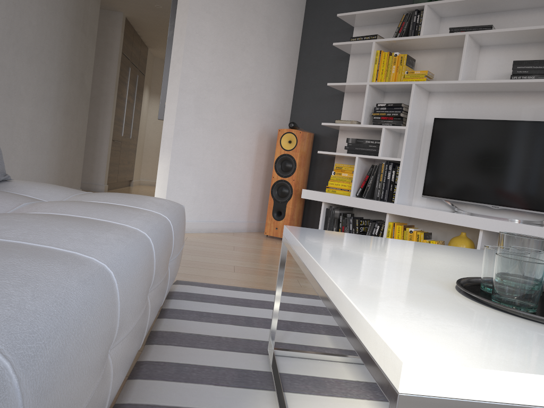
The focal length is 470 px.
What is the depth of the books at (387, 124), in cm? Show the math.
Endpoints: (372, 123), (406, 125)
Real size ≈ 27.5 cm
Apparent size = √((406 − 372)² + (125 − 123)²) = 34 px
Distance from the camera = focal length × real size / apparent size = 470 × 27.5 / 34 = 380.1 cm
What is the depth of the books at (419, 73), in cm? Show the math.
Endpoints: (405, 72), (434, 75)
Real size ≈ 22.9 cm
Apparent size = √((434 − 405)² + (75 − 72)²) = 29 px
Distance from the camera = focal length × real size / apparent size = 470 × 22.9 / 29 = 371.1 cm
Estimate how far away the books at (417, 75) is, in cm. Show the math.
Endpoints: (404, 74), (433, 75)
Real size ≈ 23.3 cm
Apparent size = √((433 − 404)² + (75 − 74)²) = 29 px
Distance from the camera = focal length × real size / apparent size = 470 × 23.3 / 29 = 377.6 cm
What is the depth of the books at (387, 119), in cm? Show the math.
Endpoints: (372, 118), (406, 119)
Real size ≈ 28.2 cm
Apparent size = √((406 − 372)² + (119 − 118)²) = 34 px
Distance from the camera = focal length × real size / apparent size = 470 × 28.2 / 34 = 389.8 cm
